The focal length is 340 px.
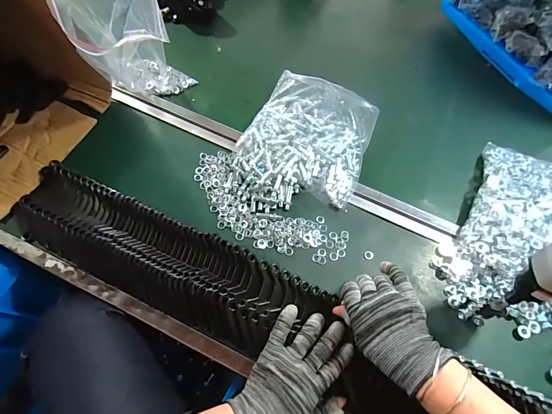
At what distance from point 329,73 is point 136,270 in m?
0.511

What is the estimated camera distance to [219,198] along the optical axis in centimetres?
52.4

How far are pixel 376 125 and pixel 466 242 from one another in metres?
0.240

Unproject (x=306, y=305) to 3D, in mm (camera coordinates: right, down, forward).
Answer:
(40, 128, 440)

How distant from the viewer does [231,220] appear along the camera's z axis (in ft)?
1.676

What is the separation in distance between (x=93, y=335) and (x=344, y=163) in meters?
0.420

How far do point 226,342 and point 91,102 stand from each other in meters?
0.469

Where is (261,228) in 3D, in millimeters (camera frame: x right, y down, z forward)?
(-22, 32, 506)

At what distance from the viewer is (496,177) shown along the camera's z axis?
53.9cm

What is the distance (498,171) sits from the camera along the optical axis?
54.5cm

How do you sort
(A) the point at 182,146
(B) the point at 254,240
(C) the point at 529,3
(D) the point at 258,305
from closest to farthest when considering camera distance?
(D) the point at 258,305
(B) the point at 254,240
(A) the point at 182,146
(C) the point at 529,3

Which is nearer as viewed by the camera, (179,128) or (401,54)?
(179,128)

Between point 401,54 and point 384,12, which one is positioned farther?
point 384,12

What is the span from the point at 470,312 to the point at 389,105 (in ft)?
1.223

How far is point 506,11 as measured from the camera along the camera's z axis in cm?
66.5

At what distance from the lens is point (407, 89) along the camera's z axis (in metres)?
0.647

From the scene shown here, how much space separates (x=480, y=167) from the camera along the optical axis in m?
0.581

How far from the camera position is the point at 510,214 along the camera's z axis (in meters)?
0.500

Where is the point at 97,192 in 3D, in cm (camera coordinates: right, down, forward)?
(-25.5, -2.1, 48.4)

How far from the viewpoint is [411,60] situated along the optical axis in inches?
27.04

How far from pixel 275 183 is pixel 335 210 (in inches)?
3.96

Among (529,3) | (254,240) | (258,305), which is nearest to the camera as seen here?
(258,305)

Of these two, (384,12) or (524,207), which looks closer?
(524,207)
